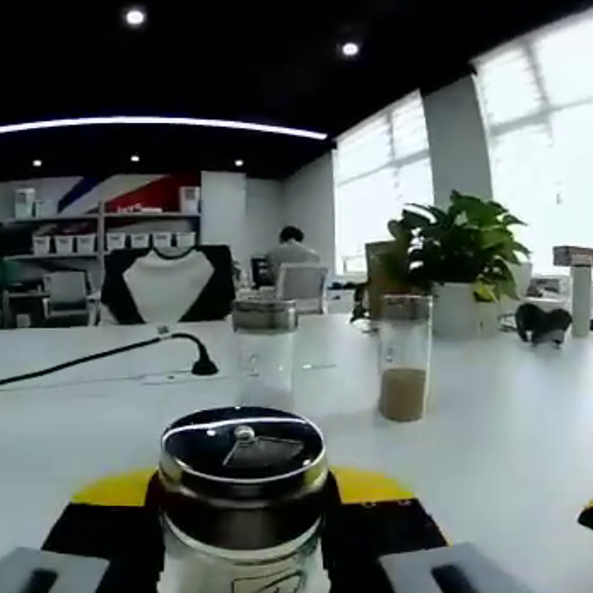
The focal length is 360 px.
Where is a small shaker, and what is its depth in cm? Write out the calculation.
Position in the image: (265, 323)
Edge pixels: (238, 354), (293, 354)
Apparent span = 293 - 238 = 55 px
Real span: about 4.3 cm
Depth = focal length * real span / apparent span = 360 * 4.3 / 55 = 28.1 cm
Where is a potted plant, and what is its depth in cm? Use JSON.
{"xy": [457, 253], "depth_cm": 75.6}
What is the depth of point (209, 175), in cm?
506.9
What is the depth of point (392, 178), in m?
3.204
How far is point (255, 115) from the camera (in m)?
3.897
